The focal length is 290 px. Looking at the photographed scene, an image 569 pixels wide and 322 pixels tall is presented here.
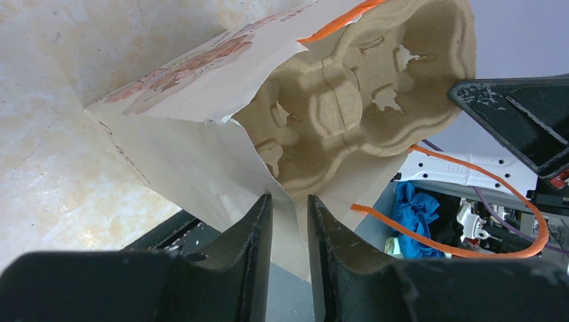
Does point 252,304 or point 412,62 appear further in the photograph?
point 412,62

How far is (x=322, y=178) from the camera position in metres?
0.205

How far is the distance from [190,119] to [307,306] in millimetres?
607

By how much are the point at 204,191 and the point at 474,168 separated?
408 millimetres

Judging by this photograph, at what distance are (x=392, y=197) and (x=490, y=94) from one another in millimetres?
699

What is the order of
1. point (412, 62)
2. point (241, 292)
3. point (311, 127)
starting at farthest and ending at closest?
point (412, 62) > point (311, 127) > point (241, 292)

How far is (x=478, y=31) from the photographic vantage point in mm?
597

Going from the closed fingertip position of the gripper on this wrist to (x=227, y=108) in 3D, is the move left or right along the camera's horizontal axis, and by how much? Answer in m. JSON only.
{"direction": "left", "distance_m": 0.025}

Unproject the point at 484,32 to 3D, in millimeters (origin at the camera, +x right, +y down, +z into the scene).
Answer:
(404, -266, 592)

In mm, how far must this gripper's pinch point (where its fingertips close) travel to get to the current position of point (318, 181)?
60

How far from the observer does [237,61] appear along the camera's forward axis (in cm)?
15.7

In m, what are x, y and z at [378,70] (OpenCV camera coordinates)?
(0.068, -0.070, 0.221)

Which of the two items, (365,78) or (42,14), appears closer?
(365,78)

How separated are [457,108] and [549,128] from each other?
5.8cm

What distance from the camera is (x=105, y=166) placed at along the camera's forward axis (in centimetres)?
31.9

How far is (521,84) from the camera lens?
195mm

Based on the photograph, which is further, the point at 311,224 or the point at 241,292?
the point at 311,224

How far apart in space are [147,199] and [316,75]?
0.921ft

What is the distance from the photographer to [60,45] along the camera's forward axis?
27.6cm

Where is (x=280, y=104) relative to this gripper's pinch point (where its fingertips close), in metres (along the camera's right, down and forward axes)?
(-0.006, -0.060, 0.061)

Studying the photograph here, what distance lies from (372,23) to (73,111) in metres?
0.295

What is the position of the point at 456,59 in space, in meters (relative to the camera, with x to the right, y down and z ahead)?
(0.118, -0.072, 0.202)

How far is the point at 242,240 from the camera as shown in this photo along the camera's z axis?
0.281 feet

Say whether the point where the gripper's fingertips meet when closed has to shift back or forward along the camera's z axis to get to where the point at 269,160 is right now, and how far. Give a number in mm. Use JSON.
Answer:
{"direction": "forward", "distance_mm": 75}

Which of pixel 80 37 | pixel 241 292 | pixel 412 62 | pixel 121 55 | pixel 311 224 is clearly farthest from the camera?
pixel 121 55

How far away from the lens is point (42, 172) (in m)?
0.281

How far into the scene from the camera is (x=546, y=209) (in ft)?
1.319
